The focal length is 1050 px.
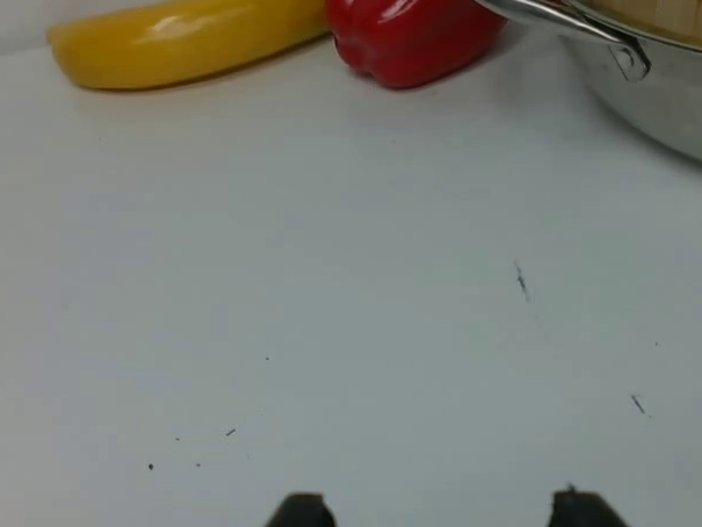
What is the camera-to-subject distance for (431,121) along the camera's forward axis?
0.437 m

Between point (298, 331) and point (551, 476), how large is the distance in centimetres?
10.0

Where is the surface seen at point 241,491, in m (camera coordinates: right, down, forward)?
(-0.030, 0.063, 0.288)

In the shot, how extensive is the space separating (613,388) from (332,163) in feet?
0.530

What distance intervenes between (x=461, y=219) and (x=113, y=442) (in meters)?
0.147

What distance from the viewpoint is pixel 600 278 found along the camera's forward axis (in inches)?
13.59

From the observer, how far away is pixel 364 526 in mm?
274

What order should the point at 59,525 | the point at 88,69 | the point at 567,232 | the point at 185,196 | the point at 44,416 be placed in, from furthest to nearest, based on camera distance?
1. the point at 88,69
2. the point at 185,196
3. the point at 567,232
4. the point at 44,416
5. the point at 59,525

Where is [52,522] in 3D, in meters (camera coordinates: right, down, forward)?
(-0.080, 0.070, 0.287)

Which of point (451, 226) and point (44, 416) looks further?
point (451, 226)

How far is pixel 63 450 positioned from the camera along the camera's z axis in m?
0.308

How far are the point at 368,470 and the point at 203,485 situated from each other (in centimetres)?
4.6

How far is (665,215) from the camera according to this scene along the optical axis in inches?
14.50

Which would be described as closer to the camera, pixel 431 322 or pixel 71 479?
pixel 71 479

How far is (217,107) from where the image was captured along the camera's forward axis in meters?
0.463

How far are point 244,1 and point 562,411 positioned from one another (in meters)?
0.253

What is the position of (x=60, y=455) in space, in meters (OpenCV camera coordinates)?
(-0.083, 0.056, 0.307)

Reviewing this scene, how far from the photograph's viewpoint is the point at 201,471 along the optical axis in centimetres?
29.6

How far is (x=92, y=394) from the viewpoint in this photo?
326 mm

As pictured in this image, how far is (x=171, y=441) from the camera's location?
30.6 cm

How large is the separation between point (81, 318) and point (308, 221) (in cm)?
8.7

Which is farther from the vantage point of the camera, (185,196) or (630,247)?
(185,196)

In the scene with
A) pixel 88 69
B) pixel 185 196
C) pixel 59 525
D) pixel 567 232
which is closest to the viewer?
pixel 59 525
